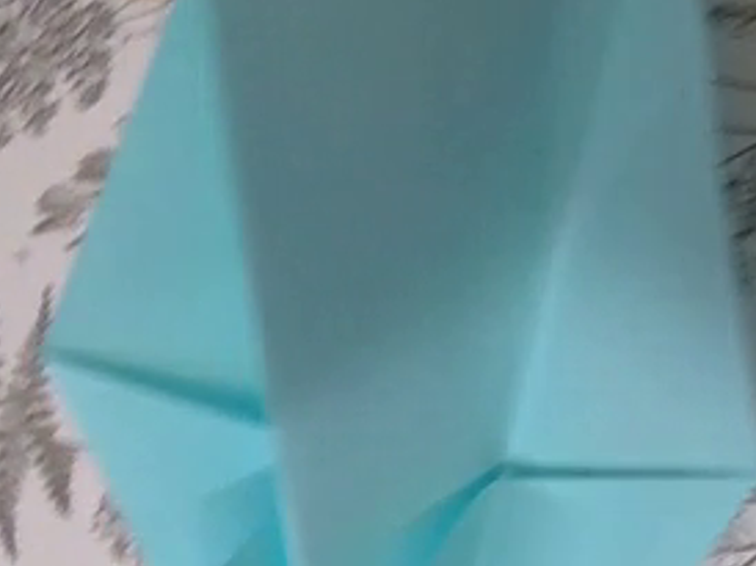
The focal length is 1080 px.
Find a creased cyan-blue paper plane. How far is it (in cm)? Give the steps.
Pixel: (398, 352)
Opposite edges: (78, 423), (740, 342)
Size in the image = sqrt((740 - 78)^2 + (423 - 342)^2) = 667 px
Actual size ≈ 11.4 cm
Depth = focal length * actual size / size in the image = 1080 * 11.4 / 667 = 18.5 cm
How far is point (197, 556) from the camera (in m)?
0.19
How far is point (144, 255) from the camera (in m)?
0.19
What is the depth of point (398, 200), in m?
0.16
